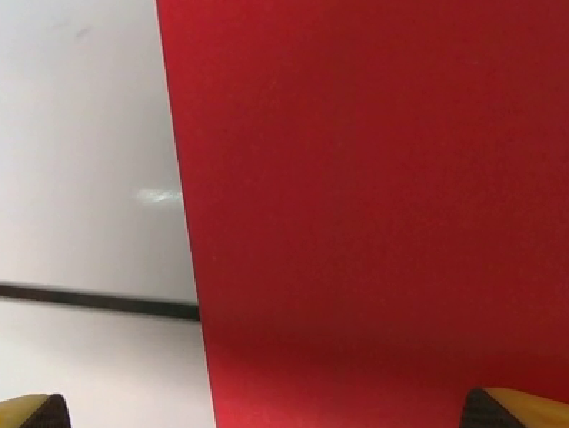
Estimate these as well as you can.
**Can you measure the paper at pixel x=439, y=178 to pixel x=353, y=258?**
20 millimeters

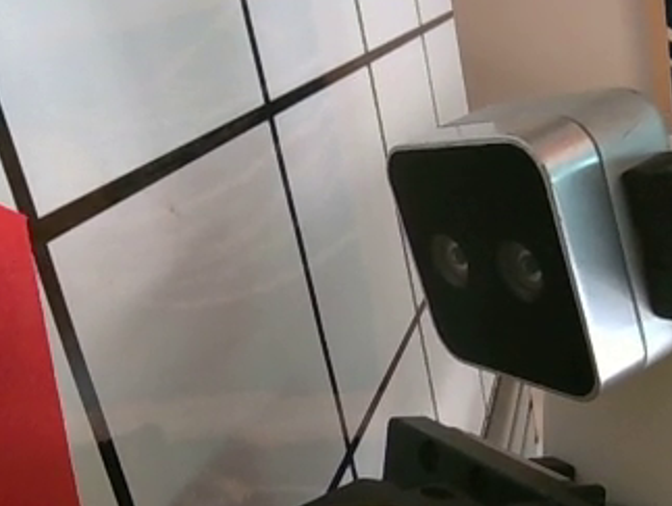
**Can you measure pixel x=140, y=48 to pixel x=600, y=417?**
110 millimeters

